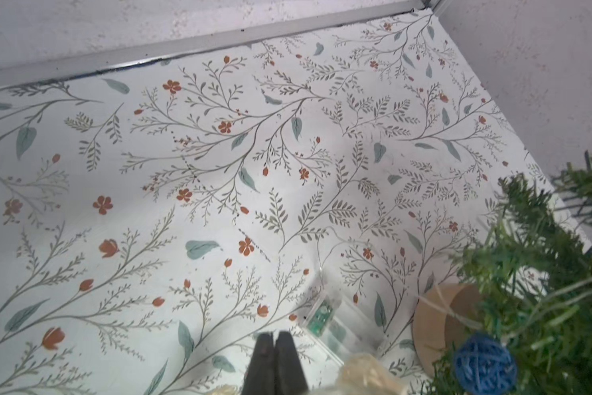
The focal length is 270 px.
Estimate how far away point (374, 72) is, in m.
0.39
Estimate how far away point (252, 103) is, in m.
0.32
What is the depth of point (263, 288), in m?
0.26
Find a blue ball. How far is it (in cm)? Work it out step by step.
Position in the image: (484, 362)
Endpoints: (465, 389), (505, 348)
Apparent size = sqrt((505 - 465)^2 + (389 - 348)^2) = 57 px
Physical size: about 3.2 cm
Depth = focal length * physical size / apparent size = 270 * 3.2 / 57 = 15.2 cm
